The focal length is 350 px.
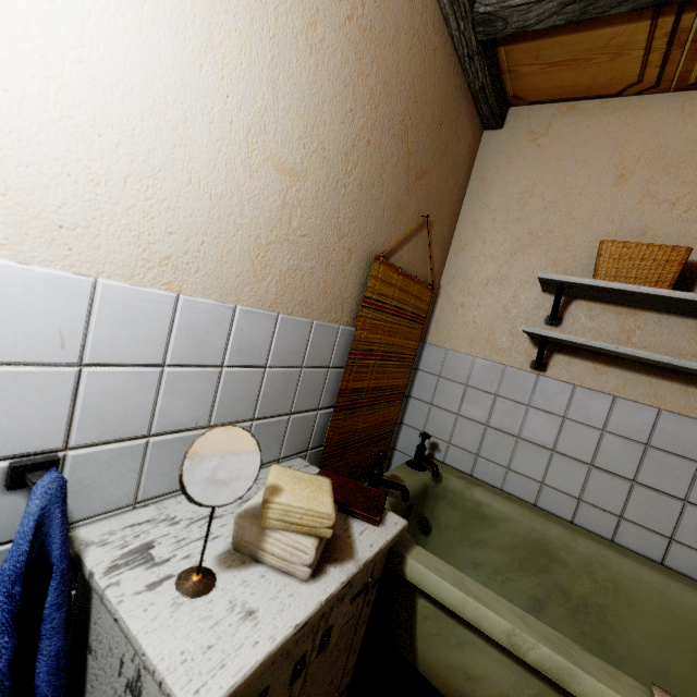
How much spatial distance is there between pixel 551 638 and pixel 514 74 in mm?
2398

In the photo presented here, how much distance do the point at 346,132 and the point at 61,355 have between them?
104cm

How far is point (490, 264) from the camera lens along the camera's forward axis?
2.06 metres

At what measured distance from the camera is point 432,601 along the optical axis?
4.09ft

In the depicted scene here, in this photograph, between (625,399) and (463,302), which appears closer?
(625,399)

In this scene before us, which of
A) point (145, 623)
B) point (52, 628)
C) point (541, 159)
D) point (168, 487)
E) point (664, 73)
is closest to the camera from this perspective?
point (145, 623)

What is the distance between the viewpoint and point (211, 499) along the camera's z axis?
0.69 meters

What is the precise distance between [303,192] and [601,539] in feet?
6.71

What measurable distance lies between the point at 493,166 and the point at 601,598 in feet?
7.52

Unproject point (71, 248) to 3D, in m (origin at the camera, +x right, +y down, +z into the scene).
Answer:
(-0.52, -0.19, 0.65)

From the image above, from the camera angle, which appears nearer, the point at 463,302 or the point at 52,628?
the point at 52,628

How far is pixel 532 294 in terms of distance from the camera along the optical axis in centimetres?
193

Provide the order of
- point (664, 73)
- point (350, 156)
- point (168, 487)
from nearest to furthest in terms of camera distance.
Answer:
point (168, 487) < point (350, 156) < point (664, 73)

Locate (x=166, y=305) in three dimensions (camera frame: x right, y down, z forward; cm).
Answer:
(-43, -10, 83)

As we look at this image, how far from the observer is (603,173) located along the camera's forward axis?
1787mm

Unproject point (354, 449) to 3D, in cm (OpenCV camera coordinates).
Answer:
(3, 52, 179)

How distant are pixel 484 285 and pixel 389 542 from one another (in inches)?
61.3

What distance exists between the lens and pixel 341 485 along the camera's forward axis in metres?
1.24

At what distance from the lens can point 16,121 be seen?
553mm

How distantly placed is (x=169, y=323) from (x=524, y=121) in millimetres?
2230

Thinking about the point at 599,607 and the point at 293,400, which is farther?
the point at 599,607

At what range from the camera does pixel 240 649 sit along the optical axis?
0.63 meters

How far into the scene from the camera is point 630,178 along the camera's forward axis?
1.73 meters
